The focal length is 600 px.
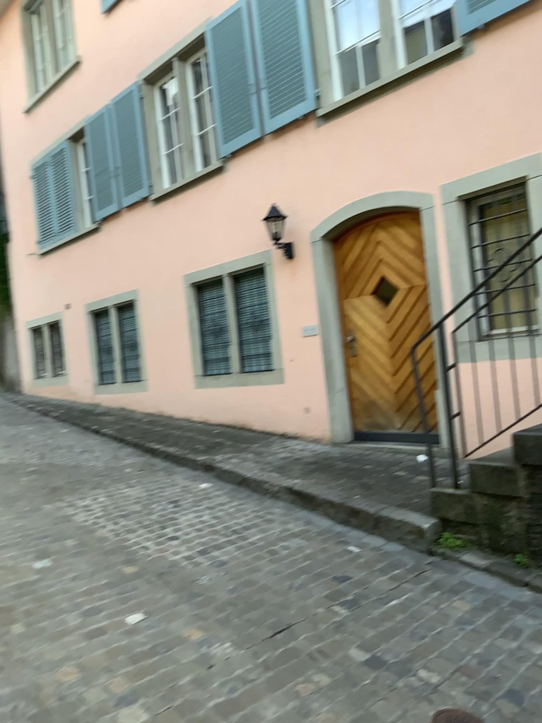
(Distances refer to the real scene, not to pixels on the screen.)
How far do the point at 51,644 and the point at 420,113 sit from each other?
448 centimetres

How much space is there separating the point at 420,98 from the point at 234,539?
3.69m

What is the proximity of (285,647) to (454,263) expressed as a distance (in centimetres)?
323

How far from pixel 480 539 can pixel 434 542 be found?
0.87 ft

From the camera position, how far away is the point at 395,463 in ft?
15.7

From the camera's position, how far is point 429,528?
3.68 metres

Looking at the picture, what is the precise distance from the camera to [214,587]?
10.5 feet

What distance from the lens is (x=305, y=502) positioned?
14.4ft

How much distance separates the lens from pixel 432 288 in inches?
193

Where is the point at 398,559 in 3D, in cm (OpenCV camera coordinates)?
(73, 116, 351)

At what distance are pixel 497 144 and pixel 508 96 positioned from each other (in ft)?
1.07

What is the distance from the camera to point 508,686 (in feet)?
7.75

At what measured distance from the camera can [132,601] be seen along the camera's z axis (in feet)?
9.95

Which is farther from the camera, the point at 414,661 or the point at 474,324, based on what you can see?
the point at 474,324

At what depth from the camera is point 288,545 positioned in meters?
3.73

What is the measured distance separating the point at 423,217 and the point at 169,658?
3.79 m

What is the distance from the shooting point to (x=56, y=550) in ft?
12.0

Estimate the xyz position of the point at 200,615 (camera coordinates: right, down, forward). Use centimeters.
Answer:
(-34, 123, 289)

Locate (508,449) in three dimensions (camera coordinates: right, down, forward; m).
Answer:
(1.37, 0.52, 3.50)
